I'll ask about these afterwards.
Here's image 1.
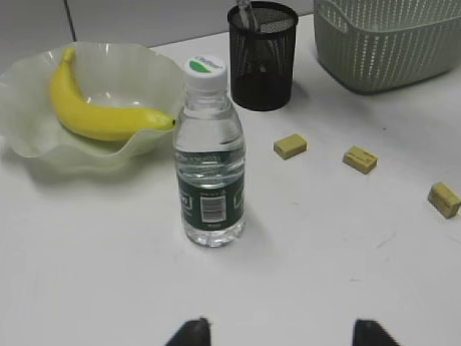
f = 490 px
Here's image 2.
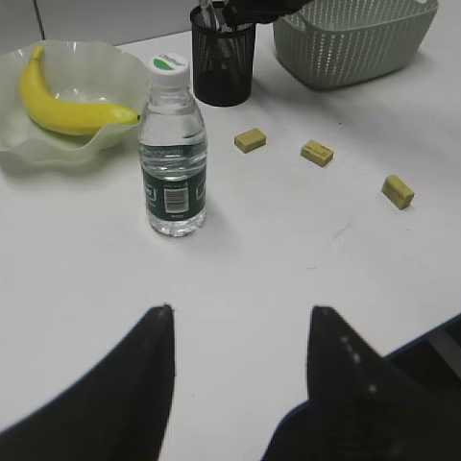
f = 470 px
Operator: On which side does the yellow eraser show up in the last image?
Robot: right
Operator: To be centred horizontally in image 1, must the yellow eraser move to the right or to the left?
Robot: left
